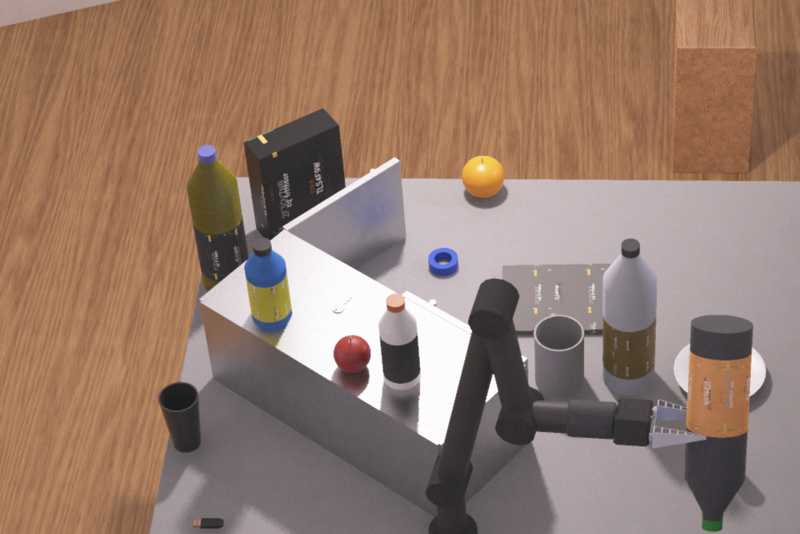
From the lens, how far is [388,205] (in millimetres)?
3976

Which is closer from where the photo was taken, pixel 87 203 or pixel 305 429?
pixel 305 429

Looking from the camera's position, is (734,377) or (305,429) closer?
(734,377)

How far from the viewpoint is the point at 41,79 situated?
18.958ft

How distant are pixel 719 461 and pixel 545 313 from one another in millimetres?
772

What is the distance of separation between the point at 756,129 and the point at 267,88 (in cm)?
124.2

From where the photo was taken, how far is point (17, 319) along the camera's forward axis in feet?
16.919

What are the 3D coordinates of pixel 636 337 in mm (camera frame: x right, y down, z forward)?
(388, 116, 3658)

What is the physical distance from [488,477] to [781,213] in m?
0.817

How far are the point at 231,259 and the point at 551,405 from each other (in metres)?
0.895

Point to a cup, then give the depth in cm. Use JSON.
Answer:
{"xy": [182, 415], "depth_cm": 364.8}

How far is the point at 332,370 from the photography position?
3580mm

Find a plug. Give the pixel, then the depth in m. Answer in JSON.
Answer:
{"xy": [208, 523], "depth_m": 3.604}

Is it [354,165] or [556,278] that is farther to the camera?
[354,165]

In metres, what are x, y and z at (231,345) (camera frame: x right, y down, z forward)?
(-0.282, 0.132, 3.725)

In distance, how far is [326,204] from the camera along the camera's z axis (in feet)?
12.665

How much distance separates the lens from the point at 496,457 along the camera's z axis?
362.5cm

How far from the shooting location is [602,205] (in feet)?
13.430

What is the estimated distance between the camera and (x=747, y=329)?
313.4cm
